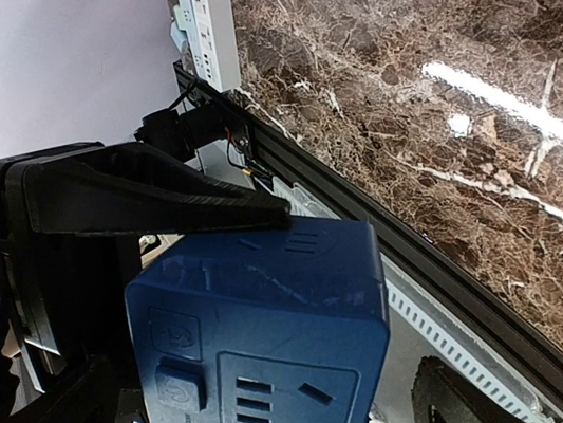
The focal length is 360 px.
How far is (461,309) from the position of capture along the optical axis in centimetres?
29.4

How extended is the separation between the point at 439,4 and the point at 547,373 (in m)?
0.285

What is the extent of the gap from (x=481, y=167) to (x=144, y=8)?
0.642 metres

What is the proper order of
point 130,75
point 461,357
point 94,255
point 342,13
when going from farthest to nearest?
1. point 130,75
2. point 461,357
3. point 342,13
4. point 94,255

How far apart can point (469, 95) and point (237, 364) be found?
0.205m

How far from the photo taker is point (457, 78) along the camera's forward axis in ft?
0.650

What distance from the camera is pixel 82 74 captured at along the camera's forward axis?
1.920 ft

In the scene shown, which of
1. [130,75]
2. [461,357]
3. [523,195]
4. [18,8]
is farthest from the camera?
[130,75]

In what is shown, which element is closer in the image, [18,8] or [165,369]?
[165,369]

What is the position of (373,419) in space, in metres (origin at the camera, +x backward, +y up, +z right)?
(-0.590, -0.388, 0.174)

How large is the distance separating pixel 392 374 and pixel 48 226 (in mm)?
502

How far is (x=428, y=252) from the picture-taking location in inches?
11.96

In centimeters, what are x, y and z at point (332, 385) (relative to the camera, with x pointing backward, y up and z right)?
(-7.3, -3.8, 1.1)

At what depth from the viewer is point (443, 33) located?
18.9 centimetres

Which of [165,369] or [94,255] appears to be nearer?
[165,369]

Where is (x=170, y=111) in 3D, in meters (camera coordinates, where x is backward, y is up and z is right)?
(-0.506, 0.148, -0.164)

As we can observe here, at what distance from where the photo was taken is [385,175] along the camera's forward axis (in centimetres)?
30.8

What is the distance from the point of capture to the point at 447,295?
0.302 meters

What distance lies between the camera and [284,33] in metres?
0.327

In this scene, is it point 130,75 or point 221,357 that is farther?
point 130,75

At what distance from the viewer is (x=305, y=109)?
36.5 cm

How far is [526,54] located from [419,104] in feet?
0.304

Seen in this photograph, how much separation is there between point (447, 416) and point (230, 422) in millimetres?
56
